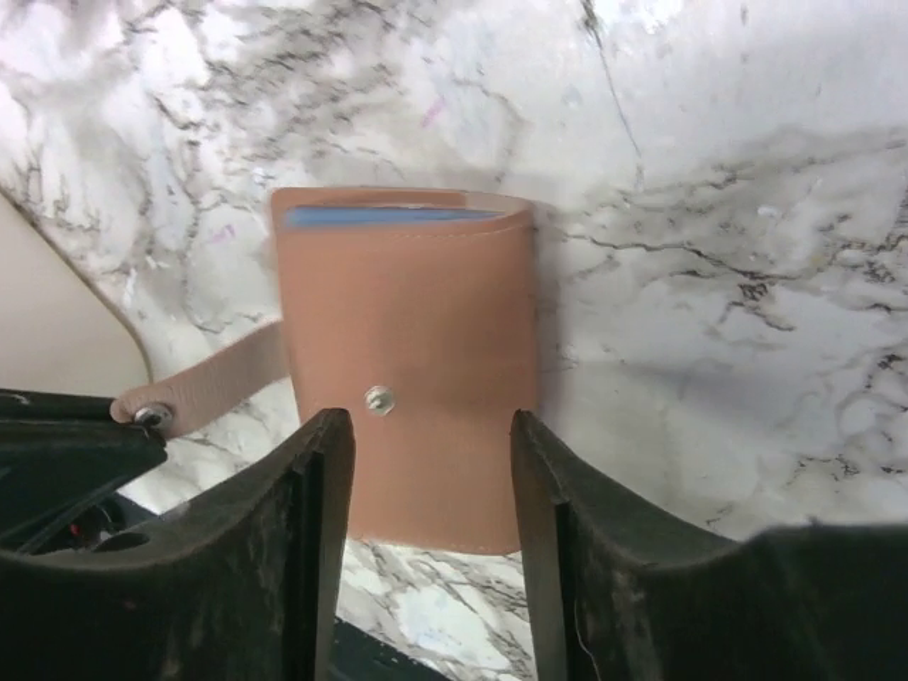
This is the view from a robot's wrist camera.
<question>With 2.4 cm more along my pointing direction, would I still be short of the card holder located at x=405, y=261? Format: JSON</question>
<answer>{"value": true}</answer>
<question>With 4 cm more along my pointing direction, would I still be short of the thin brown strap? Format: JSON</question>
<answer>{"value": false}</answer>
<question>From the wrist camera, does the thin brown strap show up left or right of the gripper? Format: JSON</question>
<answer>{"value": "left"}</answer>
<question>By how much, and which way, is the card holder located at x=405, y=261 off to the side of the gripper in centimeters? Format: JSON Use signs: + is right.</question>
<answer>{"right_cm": -0.7}</answer>
